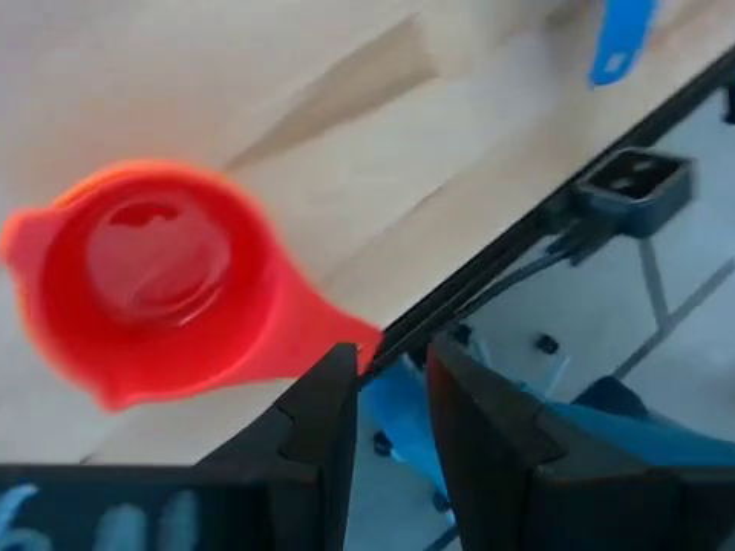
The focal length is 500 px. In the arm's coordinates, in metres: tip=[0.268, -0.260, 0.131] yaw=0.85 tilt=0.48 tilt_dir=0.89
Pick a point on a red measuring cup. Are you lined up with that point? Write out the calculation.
Red measuring cup: at (173, 311)
Where the gripper would land: (273, 266)
Gap right in the image ≈ -0.032 m
Gap up in the image ≈ -0.027 m
Image right, in the arm's axes = (cos(yaw), sin(yaw)) = (cos(0.85), sin(0.85)) = (0.660, 0.751)
Image up, in the arm's axes = (-sin(yaw), cos(yaw)) = (-0.751, 0.660)
Move = gap right * image right + gap up * image up = -0.032 * (0.660, 0.751) + (-0.027) * (-0.751, 0.660) = (-0.001, -0.042) m
New position = tip + move = (0.268, -0.260) + (-0.001, -0.042) = (0.267, -0.302) m
Length of the move = sqrt((-0.001)^2 + (-0.042)^2) = 0.042 m
Lined up (within 0.02 m)? 0.042 >= 0.02, so no
